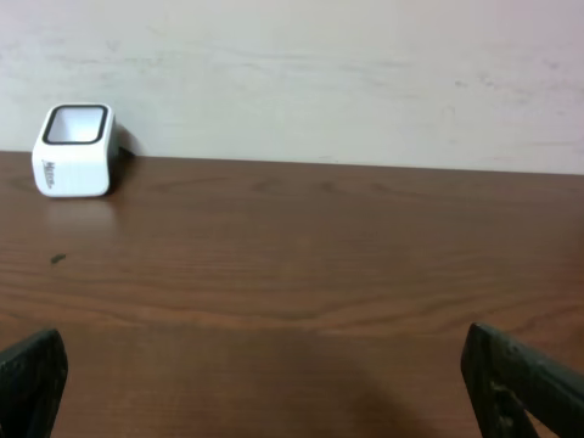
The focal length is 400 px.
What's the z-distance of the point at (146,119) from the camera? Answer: 566 millimetres
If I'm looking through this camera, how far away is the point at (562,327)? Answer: 355 millimetres
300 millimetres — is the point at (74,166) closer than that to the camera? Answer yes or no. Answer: no
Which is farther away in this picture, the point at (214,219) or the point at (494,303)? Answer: the point at (214,219)
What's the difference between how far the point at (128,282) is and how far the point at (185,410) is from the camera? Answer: 98 millimetres
